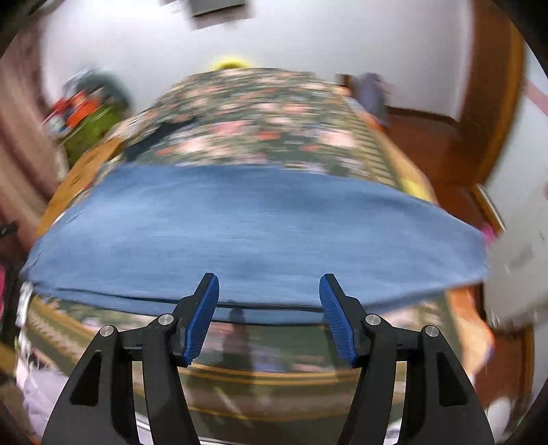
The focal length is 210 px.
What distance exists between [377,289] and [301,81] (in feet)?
2.029

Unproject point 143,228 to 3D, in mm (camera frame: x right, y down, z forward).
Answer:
(-142, 1, 212)

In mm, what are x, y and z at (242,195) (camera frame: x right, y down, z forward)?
(-29, -36, 242)

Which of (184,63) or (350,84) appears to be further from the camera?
(184,63)

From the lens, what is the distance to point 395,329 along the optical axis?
6.7 centimetres

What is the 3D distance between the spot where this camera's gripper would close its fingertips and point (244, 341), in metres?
0.064

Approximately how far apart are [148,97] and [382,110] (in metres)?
1.823

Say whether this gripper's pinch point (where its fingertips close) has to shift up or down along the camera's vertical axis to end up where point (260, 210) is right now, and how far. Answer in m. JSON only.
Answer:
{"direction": "up", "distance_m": 0.054}

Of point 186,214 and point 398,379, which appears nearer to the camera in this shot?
point 398,379

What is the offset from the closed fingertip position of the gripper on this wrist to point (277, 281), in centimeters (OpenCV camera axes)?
(0.7, 0.9, 4.5)

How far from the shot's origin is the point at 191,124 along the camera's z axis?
398mm

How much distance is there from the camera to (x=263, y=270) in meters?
0.180

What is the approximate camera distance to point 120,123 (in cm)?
92.7

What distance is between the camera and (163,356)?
0.053 m

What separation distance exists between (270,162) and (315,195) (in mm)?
132

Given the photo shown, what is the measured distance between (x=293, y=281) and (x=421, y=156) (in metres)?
1.458

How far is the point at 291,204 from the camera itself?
230 mm

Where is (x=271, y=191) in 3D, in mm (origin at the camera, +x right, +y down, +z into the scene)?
(4, -41, 242)

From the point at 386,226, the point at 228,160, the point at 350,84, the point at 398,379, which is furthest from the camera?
the point at 350,84

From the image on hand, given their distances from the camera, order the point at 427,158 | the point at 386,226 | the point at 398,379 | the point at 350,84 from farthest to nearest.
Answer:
1. the point at 427,158
2. the point at 350,84
3. the point at 386,226
4. the point at 398,379

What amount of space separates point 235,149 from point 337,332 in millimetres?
336

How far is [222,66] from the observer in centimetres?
118.5

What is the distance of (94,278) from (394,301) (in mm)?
300

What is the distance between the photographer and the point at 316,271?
0.602 ft

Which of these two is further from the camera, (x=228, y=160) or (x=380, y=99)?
(x=380, y=99)

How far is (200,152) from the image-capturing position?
1.124ft

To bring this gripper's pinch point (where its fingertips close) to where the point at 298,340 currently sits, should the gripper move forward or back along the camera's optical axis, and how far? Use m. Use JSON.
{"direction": "forward", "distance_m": 0.024}
